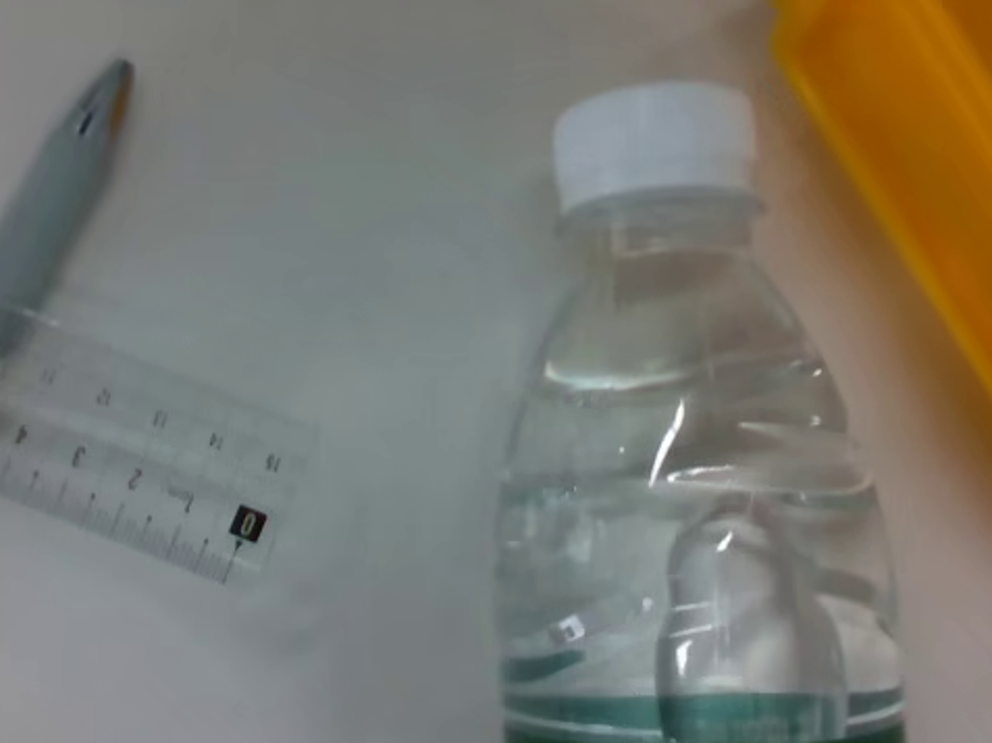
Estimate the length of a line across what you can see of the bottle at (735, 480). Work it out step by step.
True size: about 5.8 cm
Edge pixels: (497, 497), (864, 472)
Size in pixels = sqrt((864 - 497)^2 + (497 - 472)^2) = 368 px
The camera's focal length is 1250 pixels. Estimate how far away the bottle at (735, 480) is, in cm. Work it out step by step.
Depth = focal length * true size / size in pixels = 1250 * 5.8 / 368 = 19.7 cm
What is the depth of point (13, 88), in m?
0.225
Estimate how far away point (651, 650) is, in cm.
17.8
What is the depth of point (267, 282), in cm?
22.5
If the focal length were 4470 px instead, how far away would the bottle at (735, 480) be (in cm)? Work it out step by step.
Depth = focal length * true size / size in pixels = 4470 * 5.8 / 368 = 70.5 cm
